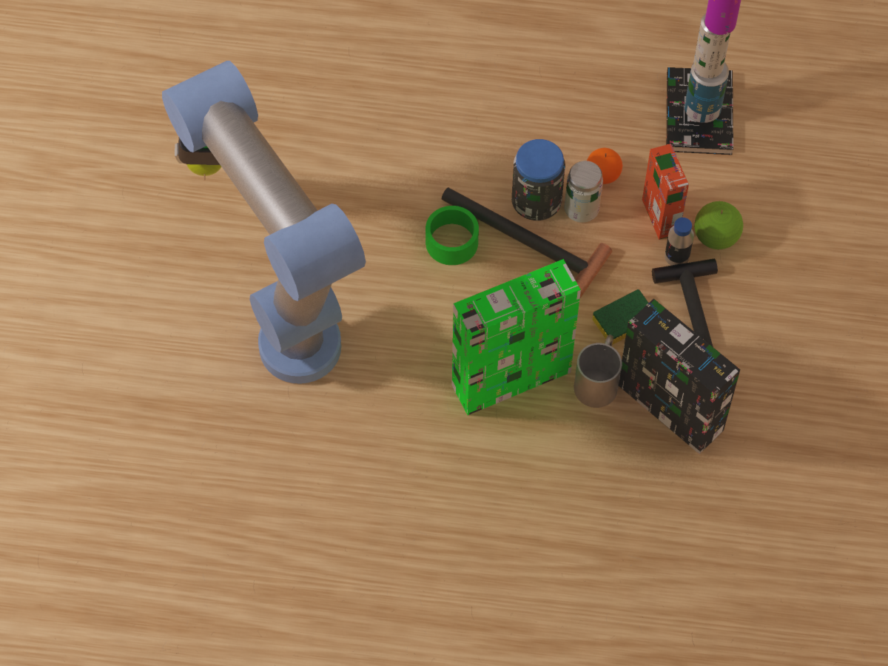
Give me the direct distance from the book at 692,130 to the jar at 583,192.
=> About 0.3 m
How far is the point at 516,23 from me, looking through this camera?
=> About 4.0 m
What is the depth value of the can at 710,52?
=> About 3.7 m
Tell me the distance between the camera and the jar at 583,192.
=> About 3.7 m
How much distance separates the camera from the point at 556,145?
=> About 3.7 m
